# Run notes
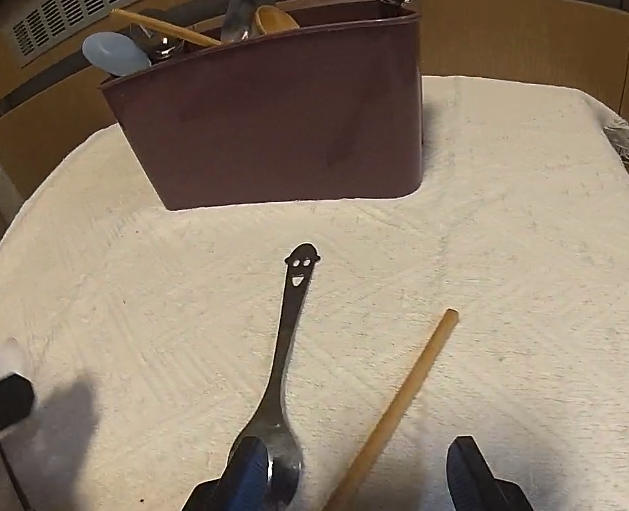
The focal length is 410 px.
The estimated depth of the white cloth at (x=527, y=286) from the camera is 16.8 centimetres.
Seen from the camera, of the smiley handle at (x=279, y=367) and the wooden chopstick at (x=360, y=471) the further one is the smiley handle.
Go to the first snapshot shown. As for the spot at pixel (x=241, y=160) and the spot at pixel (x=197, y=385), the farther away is the spot at pixel (x=241, y=160).
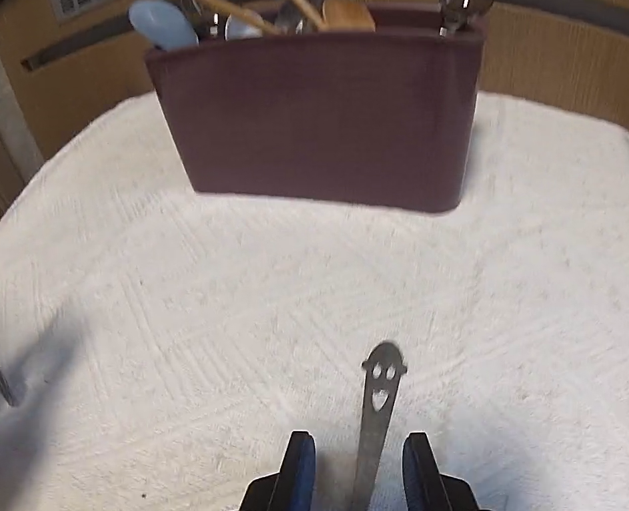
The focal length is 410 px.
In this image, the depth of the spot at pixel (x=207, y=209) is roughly 25.7 centimetres.
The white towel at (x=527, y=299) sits 17.2 centimetres from the camera.
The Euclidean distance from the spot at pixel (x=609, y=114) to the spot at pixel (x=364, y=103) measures 29.1 centimetres.
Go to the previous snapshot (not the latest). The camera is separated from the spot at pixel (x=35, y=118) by 51.8 centimetres.
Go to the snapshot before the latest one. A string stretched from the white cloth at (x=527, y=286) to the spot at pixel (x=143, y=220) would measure 24.9 centimetres.
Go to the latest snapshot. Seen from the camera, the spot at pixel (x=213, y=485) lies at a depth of 13.2 centimetres.
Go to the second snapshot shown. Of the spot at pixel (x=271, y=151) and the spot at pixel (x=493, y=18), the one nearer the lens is the spot at pixel (x=271, y=151).
